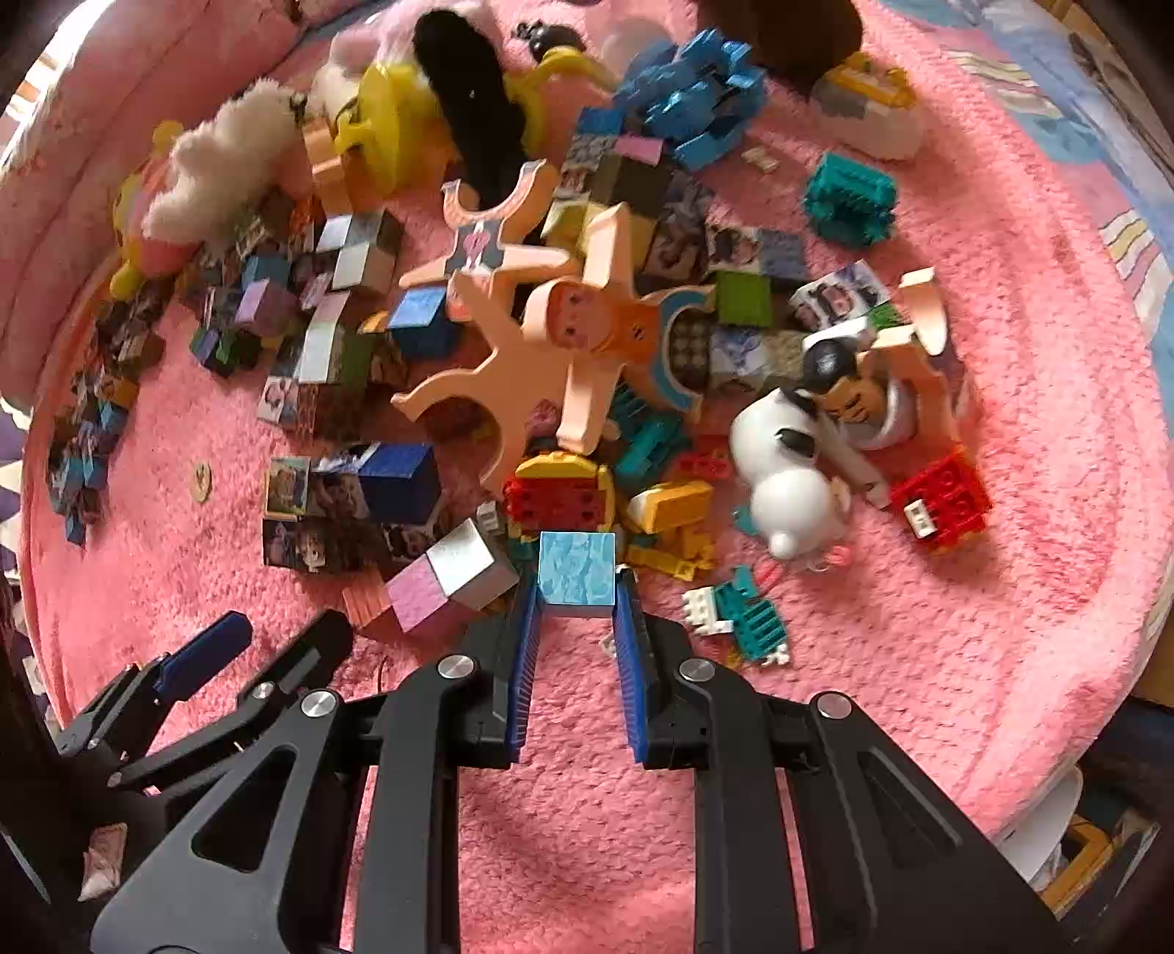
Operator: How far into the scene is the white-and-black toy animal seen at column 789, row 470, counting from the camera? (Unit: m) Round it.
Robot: 0.13
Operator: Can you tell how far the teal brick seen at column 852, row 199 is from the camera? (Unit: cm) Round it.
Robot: 14
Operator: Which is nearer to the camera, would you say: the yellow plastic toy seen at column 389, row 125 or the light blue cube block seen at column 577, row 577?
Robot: light blue cube block
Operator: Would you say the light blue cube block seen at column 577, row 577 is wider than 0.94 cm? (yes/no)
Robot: yes
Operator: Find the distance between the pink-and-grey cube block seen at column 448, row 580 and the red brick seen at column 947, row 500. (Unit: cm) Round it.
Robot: 17
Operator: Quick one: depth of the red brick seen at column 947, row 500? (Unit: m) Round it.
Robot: 0.12
